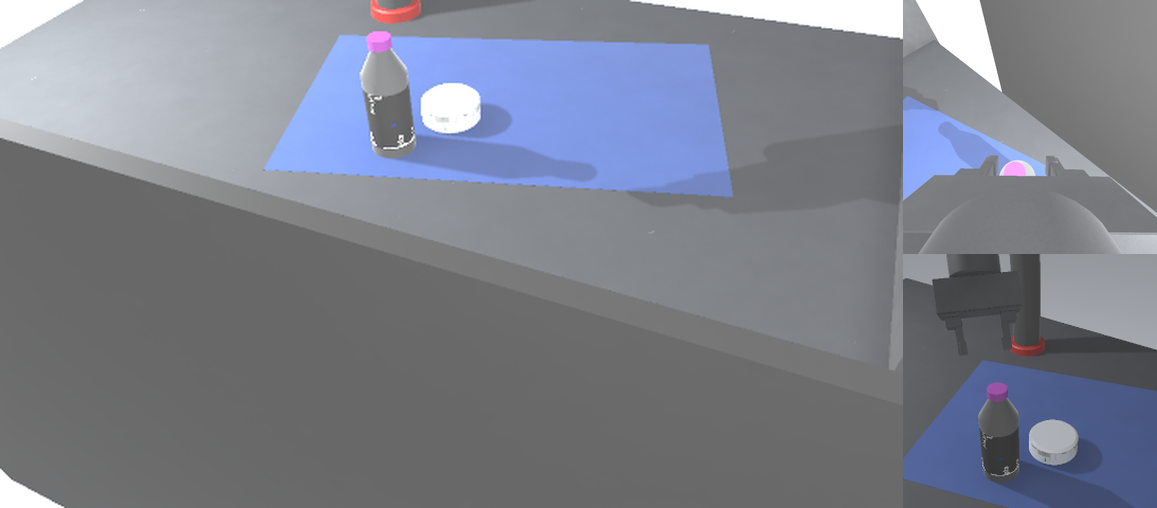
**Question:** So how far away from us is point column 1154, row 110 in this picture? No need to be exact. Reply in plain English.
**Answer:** It's 48 cm away.

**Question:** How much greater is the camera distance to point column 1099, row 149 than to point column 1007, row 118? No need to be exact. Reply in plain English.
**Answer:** Approximately 37 cm.

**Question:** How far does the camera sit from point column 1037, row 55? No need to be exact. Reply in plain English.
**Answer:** That's 66 cm.

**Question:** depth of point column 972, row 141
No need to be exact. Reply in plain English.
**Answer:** Roughly 41 cm from the viewpoint.

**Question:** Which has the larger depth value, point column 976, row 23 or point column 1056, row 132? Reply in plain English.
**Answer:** Point column 976, row 23 is the more distant one.

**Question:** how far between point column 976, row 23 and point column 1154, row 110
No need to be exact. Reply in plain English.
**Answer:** Around 228 cm.

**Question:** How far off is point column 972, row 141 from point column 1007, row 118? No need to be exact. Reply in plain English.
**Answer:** Straight line: 11 cm.

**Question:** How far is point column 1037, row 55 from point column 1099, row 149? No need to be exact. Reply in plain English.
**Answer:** They're about 54 cm apart.

